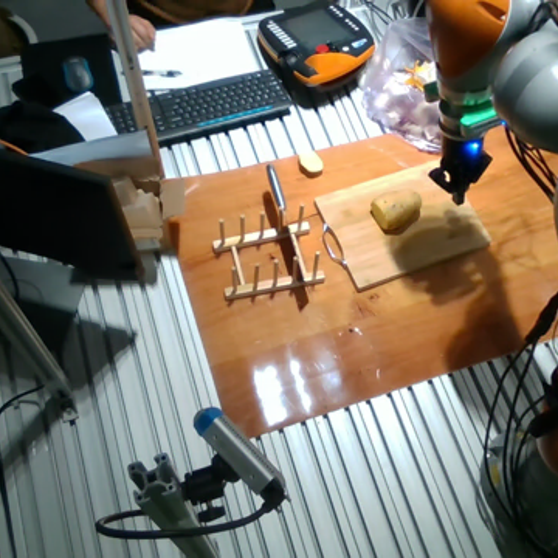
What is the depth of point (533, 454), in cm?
100.6
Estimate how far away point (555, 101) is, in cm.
89.4
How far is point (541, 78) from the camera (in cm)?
90.2
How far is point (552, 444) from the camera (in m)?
0.970
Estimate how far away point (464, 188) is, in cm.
132.6
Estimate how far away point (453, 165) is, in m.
1.258
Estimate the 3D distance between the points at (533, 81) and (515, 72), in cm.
3.6
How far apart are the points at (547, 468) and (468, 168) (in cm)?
55.8
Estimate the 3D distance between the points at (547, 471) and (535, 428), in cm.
6.1
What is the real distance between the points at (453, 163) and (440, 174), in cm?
3.0
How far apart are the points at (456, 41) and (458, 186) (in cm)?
31.8
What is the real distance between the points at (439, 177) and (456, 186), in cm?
5.5
